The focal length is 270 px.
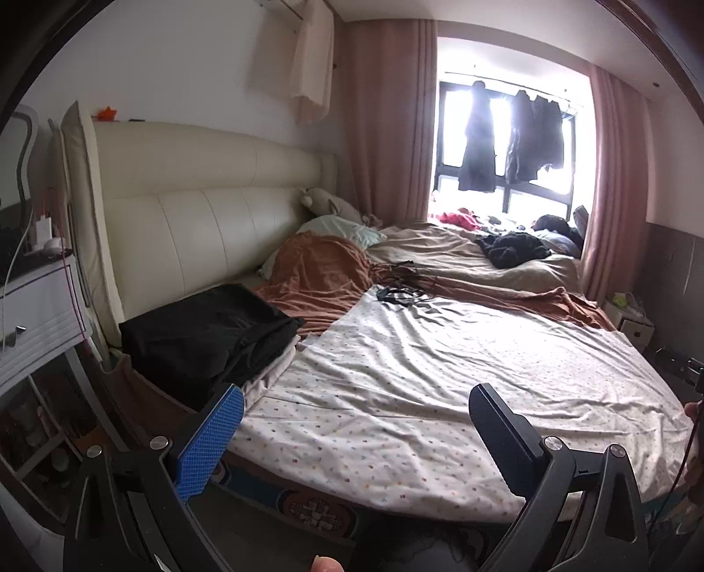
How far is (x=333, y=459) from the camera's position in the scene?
36.5 centimetres

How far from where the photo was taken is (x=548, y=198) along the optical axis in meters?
2.080

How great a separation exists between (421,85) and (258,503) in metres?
2.250

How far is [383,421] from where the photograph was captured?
457 millimetres

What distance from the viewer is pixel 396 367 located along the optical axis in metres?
0.616

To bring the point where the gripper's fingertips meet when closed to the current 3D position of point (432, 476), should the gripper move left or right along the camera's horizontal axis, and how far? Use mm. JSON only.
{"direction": "right", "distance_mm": 122}

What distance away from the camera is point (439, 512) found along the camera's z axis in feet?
0.951

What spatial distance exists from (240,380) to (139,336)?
0.221 m

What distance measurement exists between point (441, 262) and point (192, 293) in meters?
1.183

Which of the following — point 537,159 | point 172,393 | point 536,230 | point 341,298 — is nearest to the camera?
point 172,393

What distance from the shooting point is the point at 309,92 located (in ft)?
3.792

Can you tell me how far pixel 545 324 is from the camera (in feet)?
2.899

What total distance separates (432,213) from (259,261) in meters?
1.311

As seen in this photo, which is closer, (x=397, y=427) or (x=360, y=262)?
(x=397, y=427)

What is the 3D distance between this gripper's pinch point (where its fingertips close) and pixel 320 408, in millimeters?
382

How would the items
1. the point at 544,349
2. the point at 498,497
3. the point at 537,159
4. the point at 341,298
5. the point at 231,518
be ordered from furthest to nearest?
the point at 537,159
the point at 341,298
the point at 544,349
the point at 231,518
the point at 498,497

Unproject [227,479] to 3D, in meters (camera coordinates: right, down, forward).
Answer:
(-0.272, 0.376, 0.451)

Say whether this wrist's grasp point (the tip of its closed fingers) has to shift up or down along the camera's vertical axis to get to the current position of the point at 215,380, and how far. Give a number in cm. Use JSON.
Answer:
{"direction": "down", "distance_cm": 8.2}

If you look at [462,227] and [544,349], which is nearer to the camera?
[544,349]

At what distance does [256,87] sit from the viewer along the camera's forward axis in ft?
3.348

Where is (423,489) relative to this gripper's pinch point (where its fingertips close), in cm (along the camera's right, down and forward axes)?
(10.3, 23.4, 18.9)

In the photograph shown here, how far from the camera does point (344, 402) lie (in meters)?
0.489

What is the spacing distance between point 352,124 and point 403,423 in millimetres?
1918

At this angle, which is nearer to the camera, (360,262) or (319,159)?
(360,262)

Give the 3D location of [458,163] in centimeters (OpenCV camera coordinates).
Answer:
(105.6, -141.6, 230.3)

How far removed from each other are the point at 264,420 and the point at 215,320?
24.4 cm

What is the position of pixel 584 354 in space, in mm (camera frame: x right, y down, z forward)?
(809, 173, 681)
